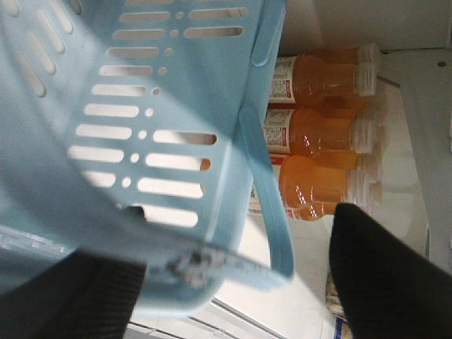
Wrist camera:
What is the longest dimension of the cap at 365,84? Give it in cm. about 4.4 centimeters
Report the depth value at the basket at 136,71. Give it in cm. about 29.6 centimeters
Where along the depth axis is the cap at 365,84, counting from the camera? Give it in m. about 0.492 meters
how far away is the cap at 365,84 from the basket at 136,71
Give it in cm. about 30.7 centimeters
